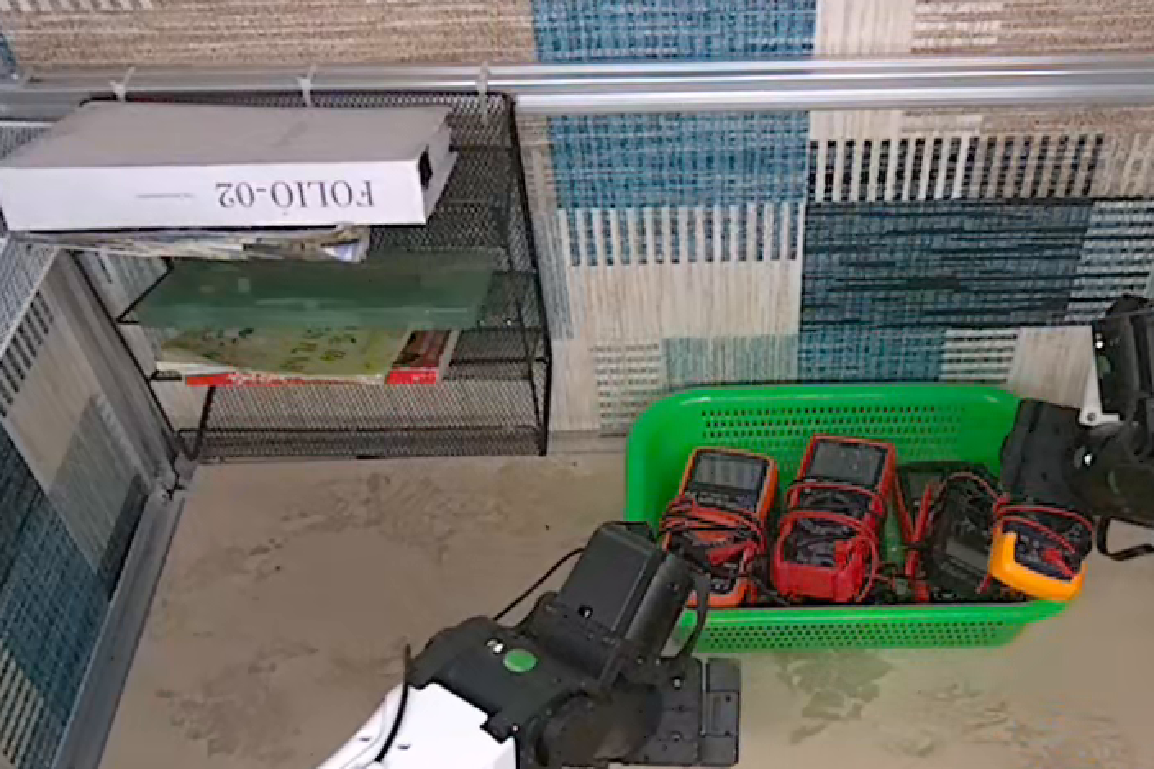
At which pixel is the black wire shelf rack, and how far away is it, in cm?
(431, 340), 106.1 cm
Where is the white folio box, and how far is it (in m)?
(400, 154), 0.809 m
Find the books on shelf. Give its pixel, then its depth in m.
(208, 318), 0.942 m
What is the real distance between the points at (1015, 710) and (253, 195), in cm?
69.7
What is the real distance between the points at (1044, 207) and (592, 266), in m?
0.402
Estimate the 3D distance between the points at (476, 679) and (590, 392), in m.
0.685
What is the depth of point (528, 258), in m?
1.074
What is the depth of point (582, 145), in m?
1.022
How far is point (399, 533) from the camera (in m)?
1.171
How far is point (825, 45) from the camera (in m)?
0.958
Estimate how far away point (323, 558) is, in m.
1.153
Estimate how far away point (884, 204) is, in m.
1.072
